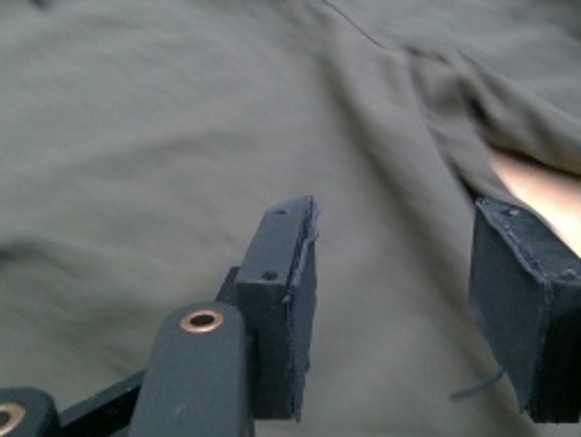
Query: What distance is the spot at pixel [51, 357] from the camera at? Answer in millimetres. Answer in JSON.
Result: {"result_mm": 180}
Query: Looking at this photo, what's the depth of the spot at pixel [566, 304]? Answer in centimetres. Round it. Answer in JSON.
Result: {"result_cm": 7}
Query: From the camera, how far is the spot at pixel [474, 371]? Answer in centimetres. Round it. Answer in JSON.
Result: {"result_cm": 18}
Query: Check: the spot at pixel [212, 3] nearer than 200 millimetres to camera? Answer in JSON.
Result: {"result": false}
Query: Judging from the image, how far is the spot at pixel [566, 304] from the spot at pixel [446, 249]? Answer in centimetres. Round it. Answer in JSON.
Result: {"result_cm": 15}
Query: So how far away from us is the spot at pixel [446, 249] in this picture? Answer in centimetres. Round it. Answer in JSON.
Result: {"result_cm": 21}
